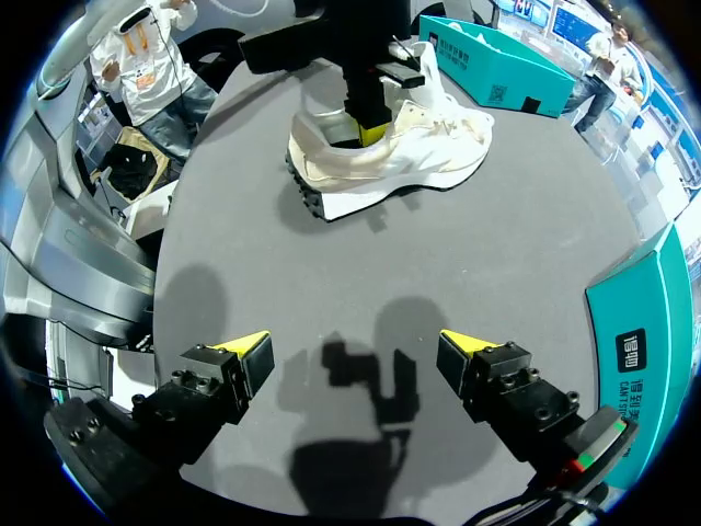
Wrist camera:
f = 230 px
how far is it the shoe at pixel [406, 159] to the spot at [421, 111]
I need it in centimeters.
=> Best guess: 5.4 centimeters.
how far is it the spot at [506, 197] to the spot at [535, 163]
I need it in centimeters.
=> Best guess: 13.3 centimeters.
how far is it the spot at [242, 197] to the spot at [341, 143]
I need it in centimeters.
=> Best guess: 15.8 centimeters.
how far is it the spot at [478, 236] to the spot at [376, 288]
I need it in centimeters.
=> Best guess: 13.8 centimeters.
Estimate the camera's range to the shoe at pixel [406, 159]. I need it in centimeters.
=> Close to 22.2 centimeters.
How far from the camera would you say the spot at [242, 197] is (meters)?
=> I'd estimate 0.296 meters.
